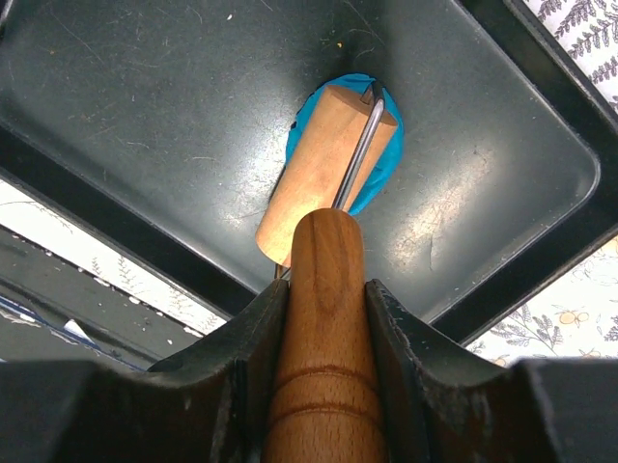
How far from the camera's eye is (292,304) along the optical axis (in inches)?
4.89

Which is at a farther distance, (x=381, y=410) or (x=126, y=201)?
(x=126, y=201)

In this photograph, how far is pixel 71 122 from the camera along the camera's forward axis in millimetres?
247

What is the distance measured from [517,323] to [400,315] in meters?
0.235

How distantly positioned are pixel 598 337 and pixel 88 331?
385 mm

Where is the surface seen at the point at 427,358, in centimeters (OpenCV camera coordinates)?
(2.2, 2.4, 7.7)

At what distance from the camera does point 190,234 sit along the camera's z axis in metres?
0.278

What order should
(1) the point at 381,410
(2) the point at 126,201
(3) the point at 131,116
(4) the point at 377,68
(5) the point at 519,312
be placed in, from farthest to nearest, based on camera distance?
1. (5) the point at 519,312
2. (2) the point at 126,201
3. (3) the point at 131,116
4. (4) the point at 377,68
5. (1) the point at 381,410

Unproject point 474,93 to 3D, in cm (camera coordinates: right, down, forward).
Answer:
(9.0, -7.5, 22.2)

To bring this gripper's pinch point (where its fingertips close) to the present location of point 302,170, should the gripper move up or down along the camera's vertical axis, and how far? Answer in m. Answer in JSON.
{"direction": "up", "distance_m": 0.050}

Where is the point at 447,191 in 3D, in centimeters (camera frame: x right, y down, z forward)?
(8.4, -2.4, 25.0)

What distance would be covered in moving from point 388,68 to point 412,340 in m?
0.173

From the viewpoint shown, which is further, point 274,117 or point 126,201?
point 126,201

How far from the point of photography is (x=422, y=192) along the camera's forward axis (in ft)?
0.826

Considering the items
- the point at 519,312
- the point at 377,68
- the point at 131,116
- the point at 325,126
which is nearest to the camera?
the point at 325,126

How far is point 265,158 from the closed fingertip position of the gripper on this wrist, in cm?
12.2

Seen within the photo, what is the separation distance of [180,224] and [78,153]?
72mm

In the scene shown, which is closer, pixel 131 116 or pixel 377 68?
pixel 377 68

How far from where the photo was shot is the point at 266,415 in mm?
103

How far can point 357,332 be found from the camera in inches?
4.45

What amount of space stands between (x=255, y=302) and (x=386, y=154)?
12.9cm

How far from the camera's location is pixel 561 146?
0.760 ft

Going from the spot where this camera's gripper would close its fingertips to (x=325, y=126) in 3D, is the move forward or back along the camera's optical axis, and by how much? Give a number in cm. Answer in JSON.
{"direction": "forward", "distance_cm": 4.5}

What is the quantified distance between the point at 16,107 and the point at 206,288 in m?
0.152

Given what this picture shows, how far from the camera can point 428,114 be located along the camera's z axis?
0.753 feet

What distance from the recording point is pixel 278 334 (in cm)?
11.9

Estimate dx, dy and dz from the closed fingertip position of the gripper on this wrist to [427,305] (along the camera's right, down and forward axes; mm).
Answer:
(78, 32, 143)
